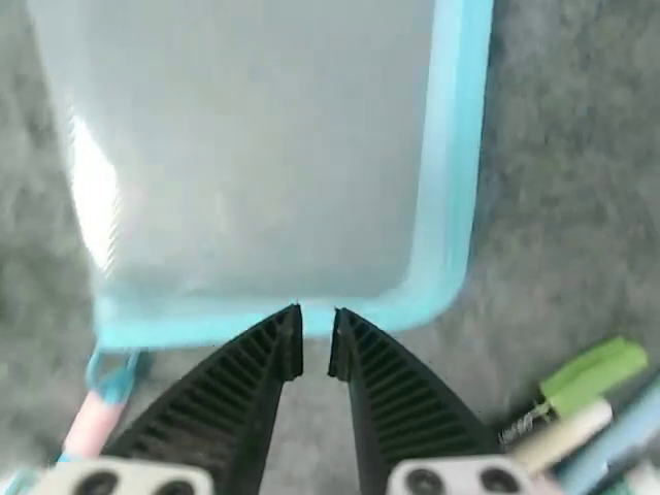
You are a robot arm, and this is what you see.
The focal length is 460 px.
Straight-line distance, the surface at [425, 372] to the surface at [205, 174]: 4.1 inches.
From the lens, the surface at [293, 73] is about 6.0 inches away.
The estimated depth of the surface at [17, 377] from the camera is 7.3 inches.
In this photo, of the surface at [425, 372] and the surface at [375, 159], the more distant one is the surface at [375, 159].
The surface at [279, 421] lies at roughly 7.8 inches from the camera.
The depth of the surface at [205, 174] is 6.4 inches.
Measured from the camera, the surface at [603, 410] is 7.5 inches away.
